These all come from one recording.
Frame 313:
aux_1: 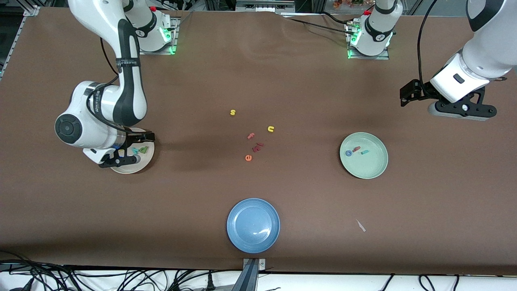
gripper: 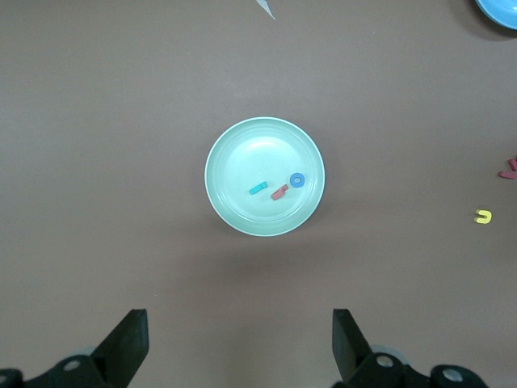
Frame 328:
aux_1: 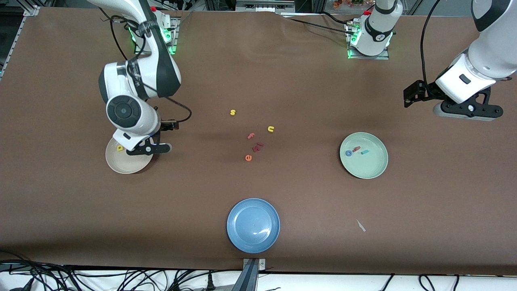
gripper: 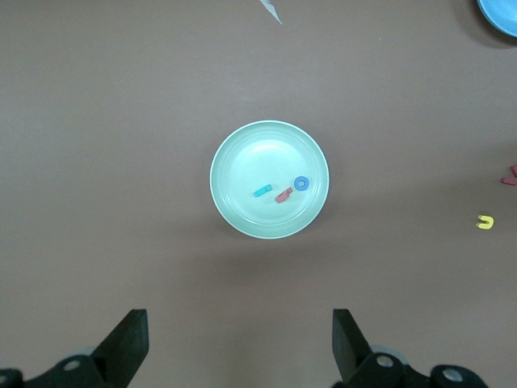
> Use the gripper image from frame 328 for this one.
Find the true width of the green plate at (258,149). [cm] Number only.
19.6
